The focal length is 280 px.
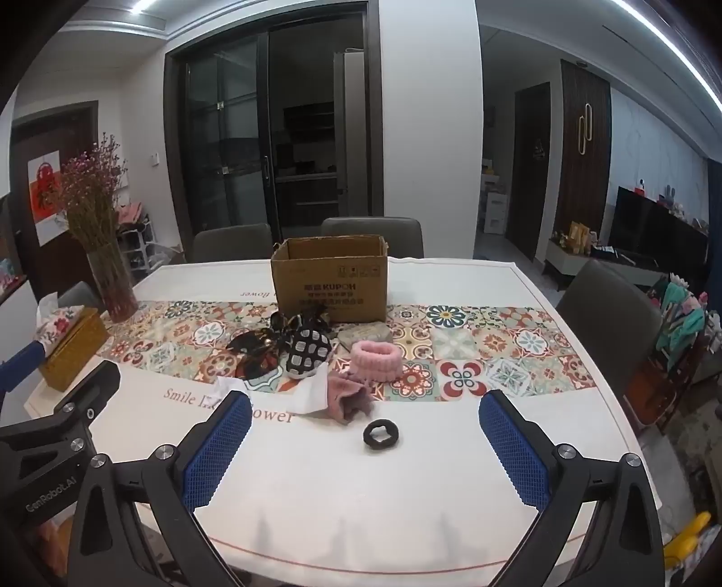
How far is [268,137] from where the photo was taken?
1464mm

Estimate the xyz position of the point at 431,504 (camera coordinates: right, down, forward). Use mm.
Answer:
(81, 238, 276)

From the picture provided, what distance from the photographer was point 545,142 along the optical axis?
82.61 inches

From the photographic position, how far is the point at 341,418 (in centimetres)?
37.8

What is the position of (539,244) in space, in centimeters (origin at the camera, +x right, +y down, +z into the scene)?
(189.1, -71.8, 253.3)

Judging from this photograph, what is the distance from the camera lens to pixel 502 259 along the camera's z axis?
2755 mm

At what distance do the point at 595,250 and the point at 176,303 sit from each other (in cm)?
306.6

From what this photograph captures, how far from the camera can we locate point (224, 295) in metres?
0.730

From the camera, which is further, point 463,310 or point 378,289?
point 463,310

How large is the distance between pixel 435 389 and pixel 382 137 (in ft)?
4.790

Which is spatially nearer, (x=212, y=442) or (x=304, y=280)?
(x=212, y=442)

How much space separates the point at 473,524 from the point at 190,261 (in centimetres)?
236.7

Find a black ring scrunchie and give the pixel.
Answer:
[380,434]

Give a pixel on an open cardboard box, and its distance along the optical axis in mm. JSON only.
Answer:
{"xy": [331, 281], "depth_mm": 543}

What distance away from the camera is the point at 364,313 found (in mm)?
584

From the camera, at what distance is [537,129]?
2.204m

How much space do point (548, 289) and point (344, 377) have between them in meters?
2.514

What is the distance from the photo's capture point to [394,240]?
3.132 ft

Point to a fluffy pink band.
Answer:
(377, 356)

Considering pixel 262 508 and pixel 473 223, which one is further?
pixel 473 223
